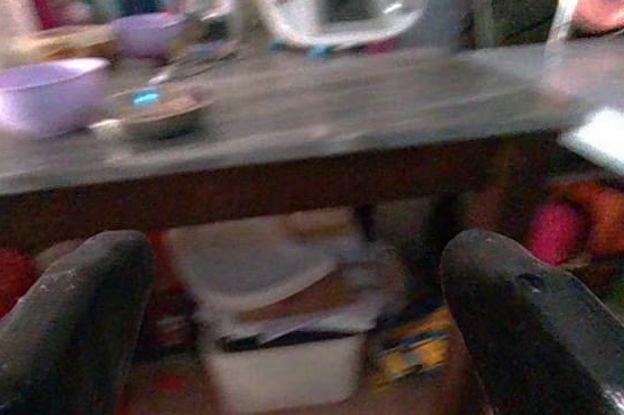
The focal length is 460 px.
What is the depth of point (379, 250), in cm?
103.2
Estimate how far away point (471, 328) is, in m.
0.089
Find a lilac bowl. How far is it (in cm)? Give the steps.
Location: (147, 34)
Endpoints: (116, 35), (180, 35)
Span in pixels = 180 − 116 = 64 px
Real span ≈ 11.3 cm
Depth = focal length × real span ÷ span in pixels = 460 × 11.3 ÷ 64 = 81.2 cm
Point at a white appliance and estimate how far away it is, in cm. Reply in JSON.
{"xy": [317, 2], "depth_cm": 76.8}
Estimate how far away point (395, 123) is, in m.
0.462
